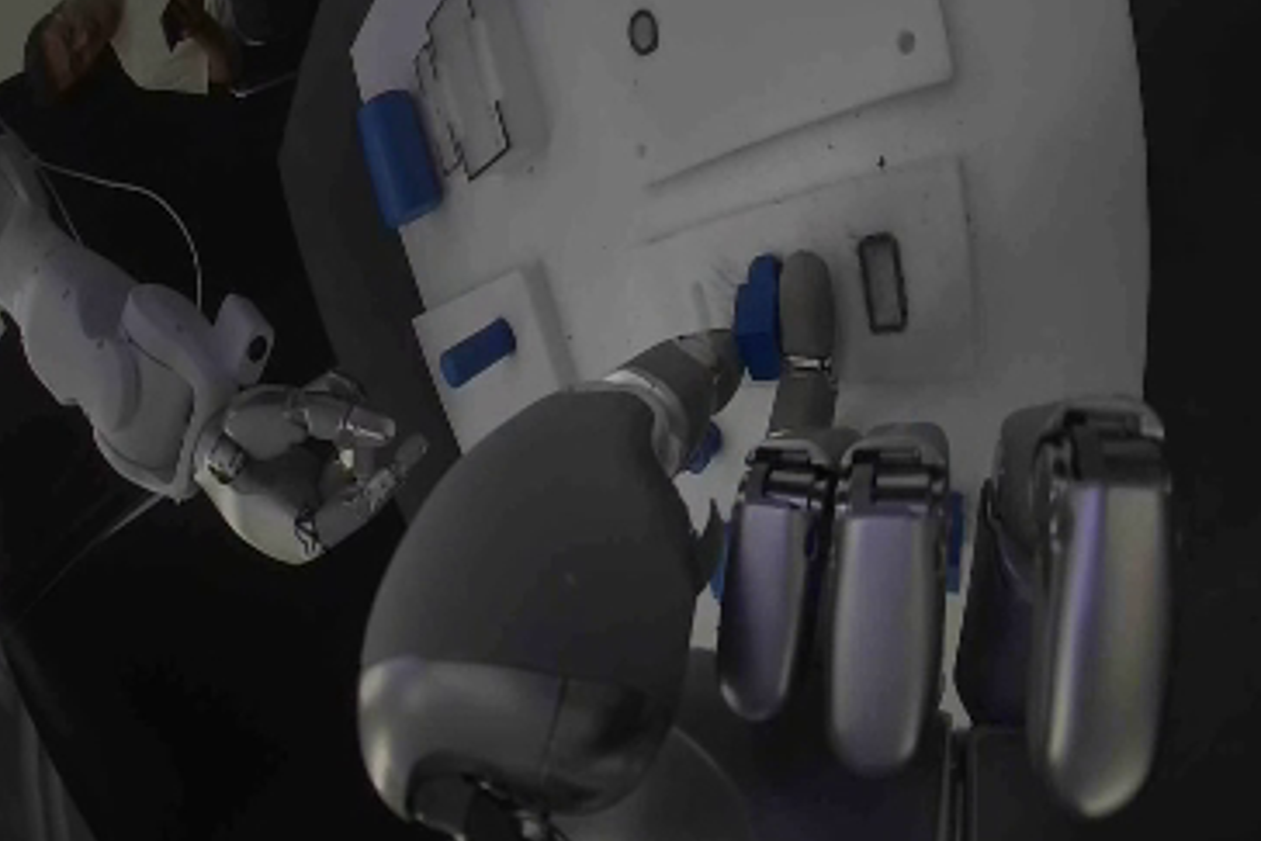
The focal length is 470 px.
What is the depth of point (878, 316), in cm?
13.5
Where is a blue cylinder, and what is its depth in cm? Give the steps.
Location: (393, 140)
Opposite edges: (379, 93), (416, 216)
Apparent size = √((416 − 379)² + (216 − 93)²) = 128 px
Actual size ≈ 6.3 cm
Distance = focal length × actual size / apparent size = 470 × 6.3 / 128 = 23.1 cm
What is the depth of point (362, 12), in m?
0.250
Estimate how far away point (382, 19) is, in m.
0.225
